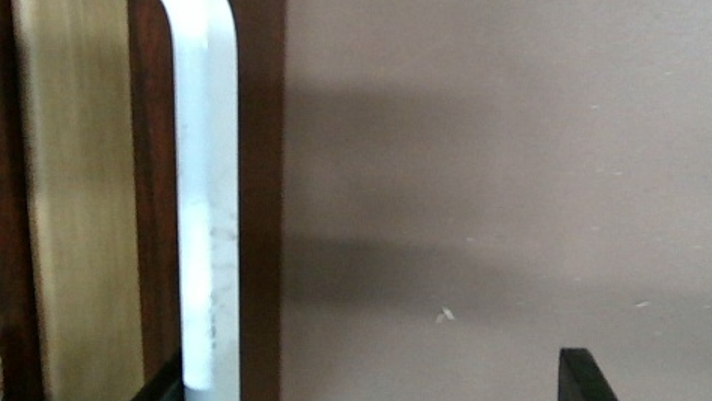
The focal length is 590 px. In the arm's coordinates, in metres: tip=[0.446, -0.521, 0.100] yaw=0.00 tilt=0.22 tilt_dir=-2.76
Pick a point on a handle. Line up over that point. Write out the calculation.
Handle: at (208, 213)
Going straight down, the gripper lands at: (448, 253)
Error right in the image ≈ -0.027 m
Error up in the image ≈ 0.057 m
Image right, in the arm's axes = (cos(yaw), sin(yaw)) = (cos(0.00), sin(0.00)) = (1.000, 0.000)
Image up, in the arm's axes = (-sin(yaw), cos(yaw)) = (0.000, 1.000)
Move = error right × image right + error up × image up = -0.027 × (1.000, 0.000) + 0.057 × (0.000, 1.000) = (-0.027, 0.057) m
New position = tip + move = (0.446, -0.521) + (-0.027, 0.057) = (0.419, -0.464) m
Length of the move = √((-0.027)² + 0.057²) = 0.063 m
Lined up already (within 0.02 m)? 0.063 ≥ 0.02, so no
